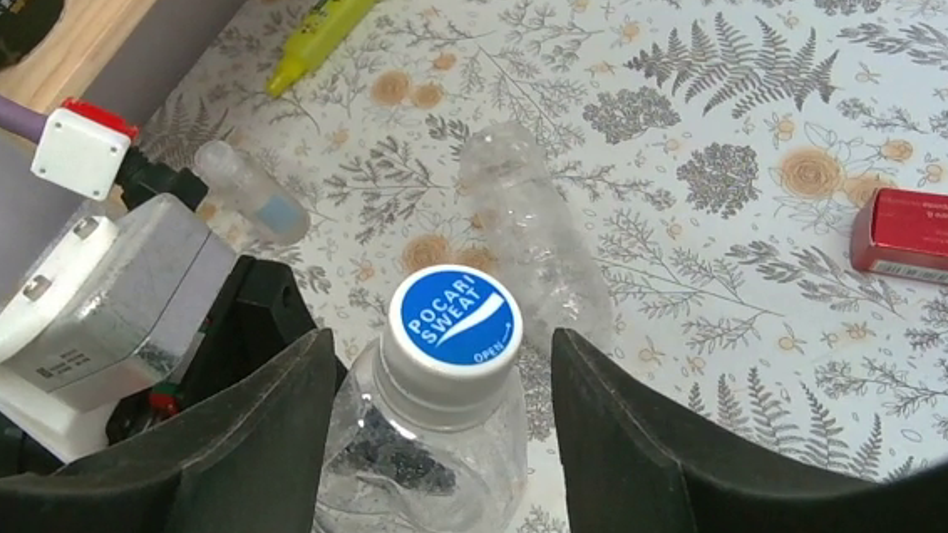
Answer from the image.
Compared with the small bottle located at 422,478, the red box located at 910,235 is, in distance from the camera, farther.
As seen in the photo, from the red box located at 910,235 the gripper is off to the left.
the on-screen vertical direction for getting the red box located at 910,235 to the small bottle is down
The side of the image the small bottle must move toward to reach the red box located at 910,235 is the right.
